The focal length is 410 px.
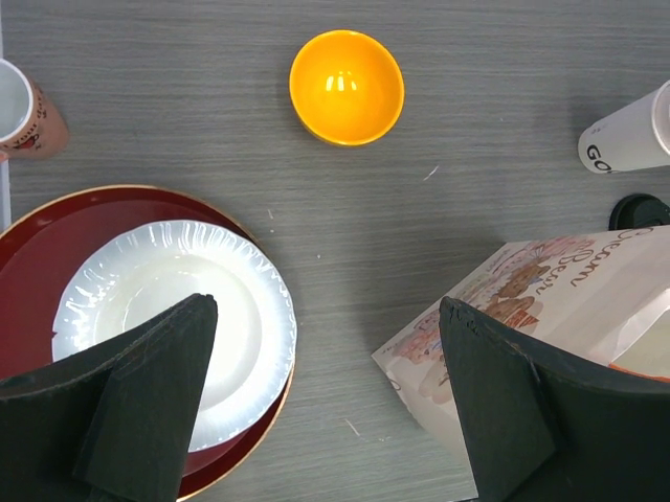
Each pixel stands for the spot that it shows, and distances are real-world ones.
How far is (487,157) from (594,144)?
125mm

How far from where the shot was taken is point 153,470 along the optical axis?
97 millimetres

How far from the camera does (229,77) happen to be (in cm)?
42.7

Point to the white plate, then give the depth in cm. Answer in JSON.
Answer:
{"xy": [243, 333], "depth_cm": 40.1}

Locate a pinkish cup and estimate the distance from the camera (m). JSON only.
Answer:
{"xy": [26, 110], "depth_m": 0.332}

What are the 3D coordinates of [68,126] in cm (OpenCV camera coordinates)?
(-26.1, -12.4, 39.6)

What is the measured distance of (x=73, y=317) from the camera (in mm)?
353

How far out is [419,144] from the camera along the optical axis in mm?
465

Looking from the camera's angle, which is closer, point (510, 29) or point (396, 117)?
point (396, 117)

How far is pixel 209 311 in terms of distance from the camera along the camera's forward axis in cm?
14.2

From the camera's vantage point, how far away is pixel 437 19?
47.4 centimetres

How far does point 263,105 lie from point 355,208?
0.481ft

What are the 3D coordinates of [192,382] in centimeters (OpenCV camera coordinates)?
(-4.3, 3.9, 12.3)

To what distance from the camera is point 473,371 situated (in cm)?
11.4

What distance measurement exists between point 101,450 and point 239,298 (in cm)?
32.9

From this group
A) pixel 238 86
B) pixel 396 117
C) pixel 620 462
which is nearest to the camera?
pixel 620 462

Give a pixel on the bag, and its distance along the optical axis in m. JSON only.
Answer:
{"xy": [566, 303], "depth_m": 0.264}

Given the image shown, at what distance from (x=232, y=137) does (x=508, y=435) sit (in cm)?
39.8

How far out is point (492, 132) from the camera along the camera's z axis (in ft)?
1.584

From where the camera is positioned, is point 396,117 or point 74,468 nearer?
point 74,468
